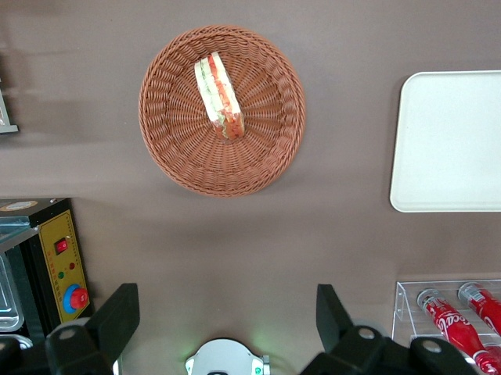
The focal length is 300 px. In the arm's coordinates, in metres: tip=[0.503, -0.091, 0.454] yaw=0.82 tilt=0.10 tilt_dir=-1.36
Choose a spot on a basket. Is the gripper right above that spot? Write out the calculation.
Basket: pixel (214, 168)
Going straight down, the gripper lands at: (257, 163)
Error right in the image ≈ -0.085 m
Error up in the image ≈ -0.011 m
Image right, in the arm's axes = (cos(yaw), sin(yaw)) = (cos(0.82), sin(0.82)) = (0.682, 0.731)
Image up, in the arm's axes = (-sin(yaw), cos(yaw)) = (-0.731, 0.682)
Move = error right · image right + error up · image up = -0.085 · (0.682, 0.731) + (-0.011) · (-0.731, 0.682) = (-0.050, -0.070) m
Target = tip + move = (0.503, -0.091) + (-0.050, -0.070) = (0.453, -0.161) m
Length of the move = √((-0.050)² + (-0.070)²) = 0.086 m
Lined up (within 0.02 m)? 0.086 ≥ 0.02, so no
